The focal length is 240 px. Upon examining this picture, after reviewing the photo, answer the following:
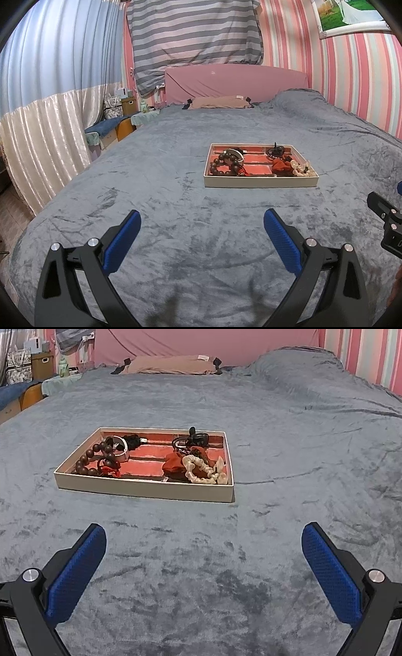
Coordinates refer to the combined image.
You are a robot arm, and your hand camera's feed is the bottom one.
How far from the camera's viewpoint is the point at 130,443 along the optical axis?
1.803 feet

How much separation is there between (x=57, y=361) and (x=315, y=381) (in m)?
2.258

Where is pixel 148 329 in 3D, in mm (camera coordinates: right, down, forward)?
(-444, -1331, 1604)

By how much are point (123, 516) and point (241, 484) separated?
22.4 cm

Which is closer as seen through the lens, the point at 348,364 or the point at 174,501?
the point at 174,501

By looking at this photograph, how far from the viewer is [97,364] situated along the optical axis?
172.1 cm

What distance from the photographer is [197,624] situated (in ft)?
0.767

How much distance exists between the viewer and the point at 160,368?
1509 millimetres

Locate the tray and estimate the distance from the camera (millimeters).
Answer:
(144,489), 394 millimeters

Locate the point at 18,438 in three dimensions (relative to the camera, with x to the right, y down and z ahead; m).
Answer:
(-0.572, -0.143, 0.571)

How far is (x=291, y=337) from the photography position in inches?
63.87

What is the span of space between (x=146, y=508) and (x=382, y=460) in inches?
21.26

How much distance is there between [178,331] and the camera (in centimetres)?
162.0

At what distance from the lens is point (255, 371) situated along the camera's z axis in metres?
1.509

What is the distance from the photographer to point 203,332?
1.629m

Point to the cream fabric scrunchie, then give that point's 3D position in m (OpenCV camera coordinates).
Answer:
[202,470], at (0.002, -0.041, 0.437)

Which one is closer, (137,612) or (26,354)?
(137,612)

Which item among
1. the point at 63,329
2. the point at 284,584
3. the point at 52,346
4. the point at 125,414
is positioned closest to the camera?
the point at 284,584

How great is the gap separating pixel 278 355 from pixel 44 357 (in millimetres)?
2093
